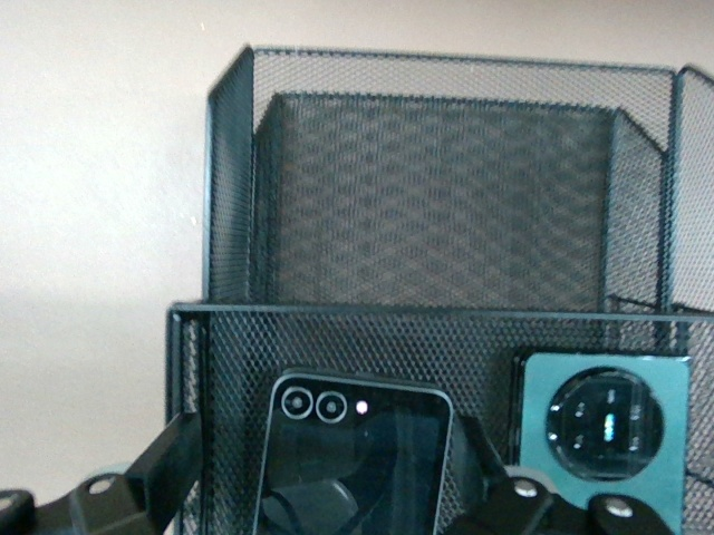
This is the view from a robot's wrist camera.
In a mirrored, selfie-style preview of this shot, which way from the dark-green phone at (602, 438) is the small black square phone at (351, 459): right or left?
right
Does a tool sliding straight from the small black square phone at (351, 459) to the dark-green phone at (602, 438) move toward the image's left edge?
no
